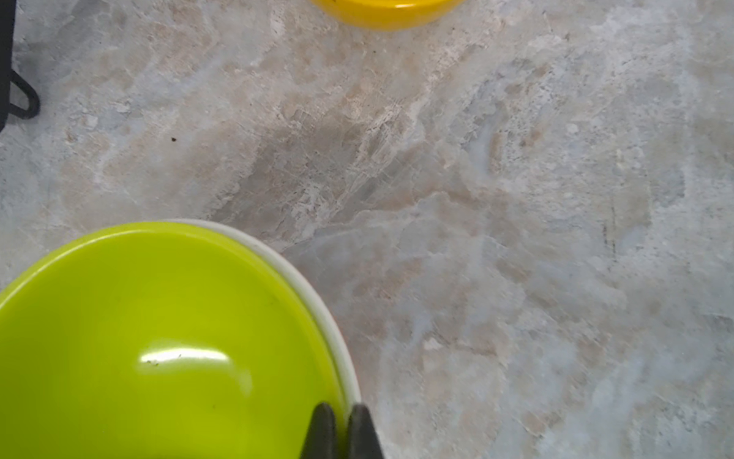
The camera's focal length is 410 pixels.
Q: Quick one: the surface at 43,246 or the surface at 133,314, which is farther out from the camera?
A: the surface at 43,246
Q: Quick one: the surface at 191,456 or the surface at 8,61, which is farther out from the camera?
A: the surface at 8,61
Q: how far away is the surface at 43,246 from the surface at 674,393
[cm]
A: 31.0 centimeters
